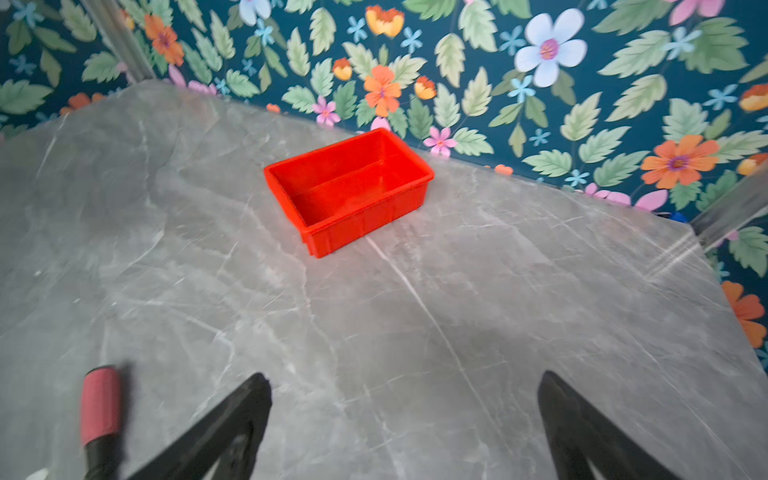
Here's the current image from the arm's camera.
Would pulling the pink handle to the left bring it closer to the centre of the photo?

No.

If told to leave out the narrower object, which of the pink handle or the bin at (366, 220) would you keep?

The bin.

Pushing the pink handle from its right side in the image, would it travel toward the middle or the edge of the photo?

The edge.

